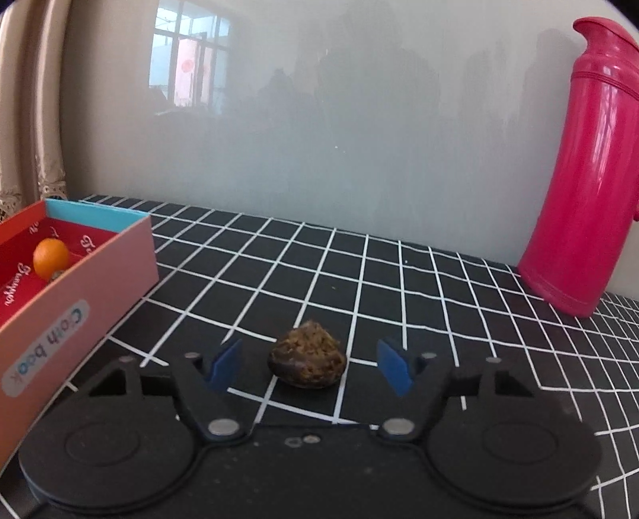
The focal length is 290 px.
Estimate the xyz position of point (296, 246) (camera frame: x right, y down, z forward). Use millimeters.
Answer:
(-17, -26, 309)

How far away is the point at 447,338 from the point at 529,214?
0.859 ft

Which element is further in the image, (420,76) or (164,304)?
(420,76)

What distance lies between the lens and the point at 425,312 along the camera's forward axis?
0.238 meters

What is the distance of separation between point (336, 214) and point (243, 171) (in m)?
0.141

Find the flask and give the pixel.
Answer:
(587, 168)

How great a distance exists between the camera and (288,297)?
0.773 feet

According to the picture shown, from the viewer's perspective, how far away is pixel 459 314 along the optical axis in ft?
0.787

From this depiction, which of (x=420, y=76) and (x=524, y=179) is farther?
(x=524, y=179)

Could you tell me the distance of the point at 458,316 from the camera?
0.237 meters

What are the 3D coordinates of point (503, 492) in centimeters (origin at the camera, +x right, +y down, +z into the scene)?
(3.3, 3.8, 3.2)

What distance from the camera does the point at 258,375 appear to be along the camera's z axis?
16.7 cm

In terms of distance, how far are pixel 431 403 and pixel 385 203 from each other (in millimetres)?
333

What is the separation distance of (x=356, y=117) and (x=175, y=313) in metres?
0.294

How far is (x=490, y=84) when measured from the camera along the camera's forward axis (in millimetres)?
264

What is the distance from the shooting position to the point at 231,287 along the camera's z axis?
0.778 ft

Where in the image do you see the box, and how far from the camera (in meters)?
(80, 303), 0.137 meters

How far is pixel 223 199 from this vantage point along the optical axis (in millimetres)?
407

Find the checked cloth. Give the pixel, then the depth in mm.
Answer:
(399, 279), 278 mm

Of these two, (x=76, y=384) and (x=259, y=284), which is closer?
(x=76, y=384)
